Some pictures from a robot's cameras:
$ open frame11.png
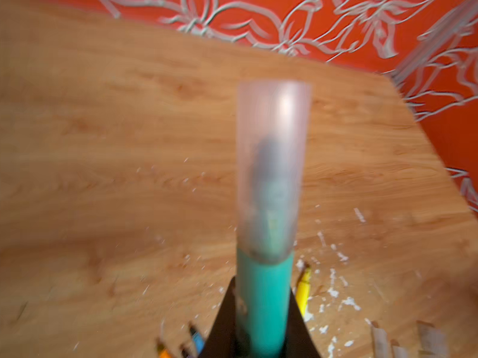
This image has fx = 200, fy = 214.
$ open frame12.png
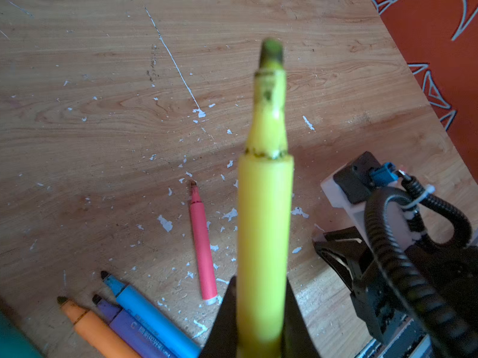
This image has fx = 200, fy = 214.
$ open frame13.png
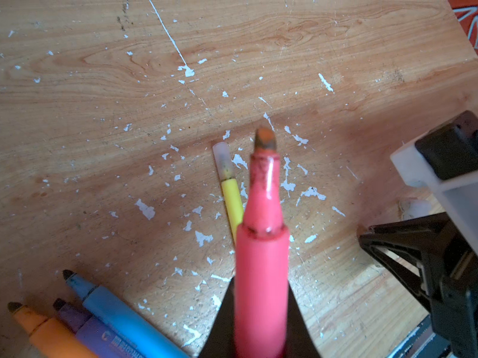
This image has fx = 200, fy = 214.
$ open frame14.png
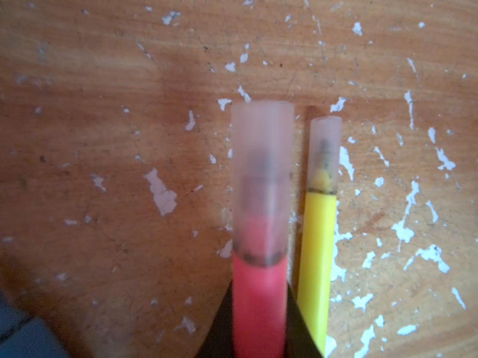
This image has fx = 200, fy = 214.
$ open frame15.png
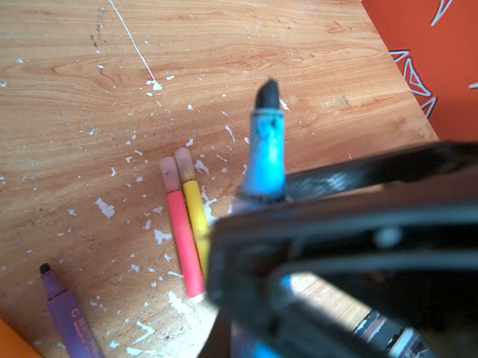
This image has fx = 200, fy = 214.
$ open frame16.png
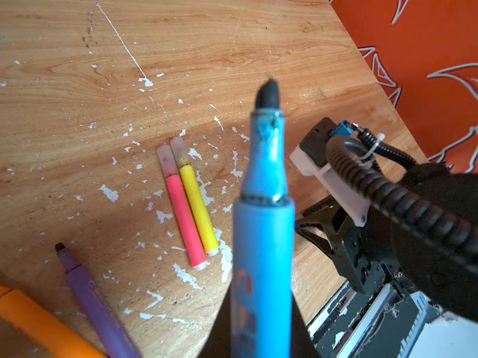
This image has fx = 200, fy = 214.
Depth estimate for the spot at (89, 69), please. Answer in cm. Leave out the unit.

24.7

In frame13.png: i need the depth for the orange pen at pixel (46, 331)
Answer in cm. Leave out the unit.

15.2

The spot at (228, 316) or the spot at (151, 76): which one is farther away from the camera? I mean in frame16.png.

spot at (151, 76)

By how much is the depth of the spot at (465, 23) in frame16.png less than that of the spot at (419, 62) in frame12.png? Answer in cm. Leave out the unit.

11.1

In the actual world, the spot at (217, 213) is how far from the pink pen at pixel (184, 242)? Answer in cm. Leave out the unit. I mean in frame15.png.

4.5

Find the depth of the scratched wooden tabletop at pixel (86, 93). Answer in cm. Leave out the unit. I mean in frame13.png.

19.5

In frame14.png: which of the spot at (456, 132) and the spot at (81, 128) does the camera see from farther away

spot at (456, 132)

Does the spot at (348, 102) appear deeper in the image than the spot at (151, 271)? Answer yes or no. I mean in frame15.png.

Yes.

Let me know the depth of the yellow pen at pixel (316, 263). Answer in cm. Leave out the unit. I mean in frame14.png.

9.6

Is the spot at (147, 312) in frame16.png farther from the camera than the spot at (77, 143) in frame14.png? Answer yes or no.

Yes.

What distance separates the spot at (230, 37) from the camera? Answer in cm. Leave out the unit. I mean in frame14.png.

9.7

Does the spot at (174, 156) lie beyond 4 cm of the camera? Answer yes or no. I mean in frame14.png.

Yes.

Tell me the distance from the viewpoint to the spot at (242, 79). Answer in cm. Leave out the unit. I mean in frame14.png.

9.8

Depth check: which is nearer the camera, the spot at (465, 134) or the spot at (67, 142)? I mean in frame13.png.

spot at (465, 134)

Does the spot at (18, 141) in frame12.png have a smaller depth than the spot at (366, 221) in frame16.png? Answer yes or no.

No.

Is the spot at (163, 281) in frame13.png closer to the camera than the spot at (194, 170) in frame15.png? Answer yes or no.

Yes.

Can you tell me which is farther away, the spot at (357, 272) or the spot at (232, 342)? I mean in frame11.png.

spot at (357, 272)

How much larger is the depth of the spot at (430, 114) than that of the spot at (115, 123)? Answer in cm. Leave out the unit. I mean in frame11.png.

28.4

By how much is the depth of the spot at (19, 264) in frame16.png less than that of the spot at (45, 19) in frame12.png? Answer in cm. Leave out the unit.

7.3

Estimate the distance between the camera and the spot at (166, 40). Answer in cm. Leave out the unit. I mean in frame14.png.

9.2

